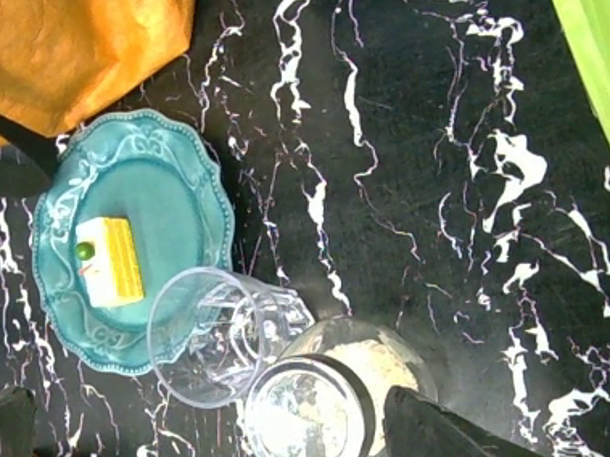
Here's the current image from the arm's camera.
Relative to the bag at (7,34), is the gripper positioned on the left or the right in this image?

right

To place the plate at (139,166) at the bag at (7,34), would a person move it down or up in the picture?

up

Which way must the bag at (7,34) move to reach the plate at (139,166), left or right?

right

